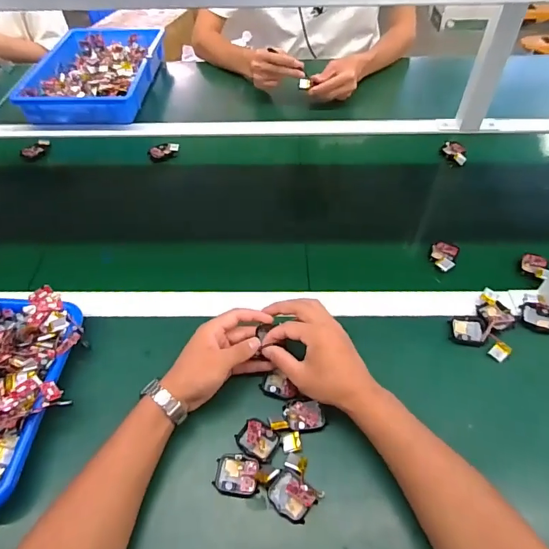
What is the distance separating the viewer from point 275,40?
104.9 centimetres

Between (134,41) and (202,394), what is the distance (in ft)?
3.067

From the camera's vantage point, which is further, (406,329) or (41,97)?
(41,97)

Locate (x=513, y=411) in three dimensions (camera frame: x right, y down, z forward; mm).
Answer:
(280, 161, 493)

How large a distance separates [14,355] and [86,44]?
84.2cm

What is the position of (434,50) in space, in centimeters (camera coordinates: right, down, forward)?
(88.4, -123.4, 232.2)

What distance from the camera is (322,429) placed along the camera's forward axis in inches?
18.45

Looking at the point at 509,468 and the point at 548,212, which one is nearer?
the point at 509,468

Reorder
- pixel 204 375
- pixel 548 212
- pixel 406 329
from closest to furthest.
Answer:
pixel 204 375
pixel 406 329
pixel 548 212

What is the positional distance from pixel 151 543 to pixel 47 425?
0.586 feet

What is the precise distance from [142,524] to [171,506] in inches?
1.20

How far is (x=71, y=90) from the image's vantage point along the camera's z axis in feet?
2.834

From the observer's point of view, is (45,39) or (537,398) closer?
(537,398)

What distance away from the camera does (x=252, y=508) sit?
0.428 meters

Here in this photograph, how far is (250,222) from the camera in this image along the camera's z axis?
870 millimetres

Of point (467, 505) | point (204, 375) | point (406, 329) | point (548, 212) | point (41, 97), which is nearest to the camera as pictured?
point (467, 505)

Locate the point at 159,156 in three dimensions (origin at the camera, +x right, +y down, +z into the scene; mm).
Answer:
(-214, -219, 785)

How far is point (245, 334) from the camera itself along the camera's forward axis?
1.630 feet

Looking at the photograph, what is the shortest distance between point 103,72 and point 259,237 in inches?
19.99

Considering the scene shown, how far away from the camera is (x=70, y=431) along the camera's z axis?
49.0 centimetres

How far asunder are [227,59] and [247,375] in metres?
0.751

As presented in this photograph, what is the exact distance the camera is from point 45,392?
466mm

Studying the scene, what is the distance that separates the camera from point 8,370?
0.475 meters
